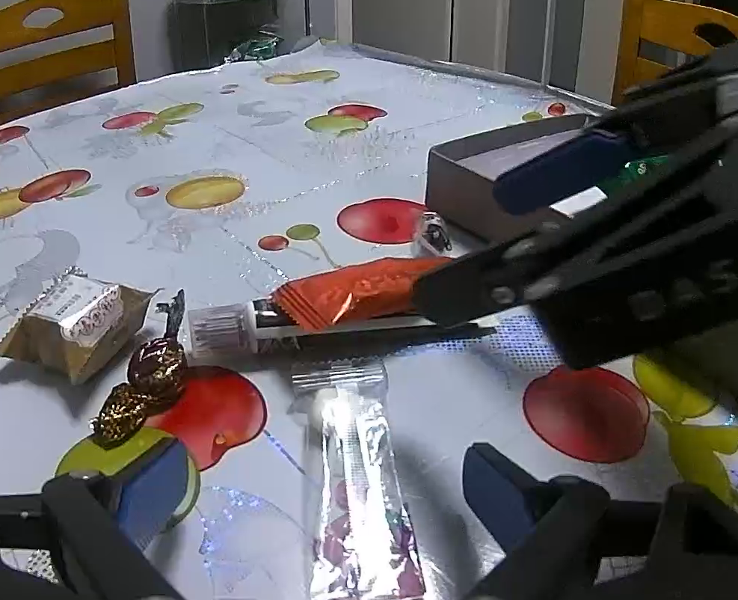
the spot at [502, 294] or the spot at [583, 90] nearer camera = spot at [502, 294]
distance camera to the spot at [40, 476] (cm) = 16.8
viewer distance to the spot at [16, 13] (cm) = 96.8
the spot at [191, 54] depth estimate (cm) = 139.6
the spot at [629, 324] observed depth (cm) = 10.1
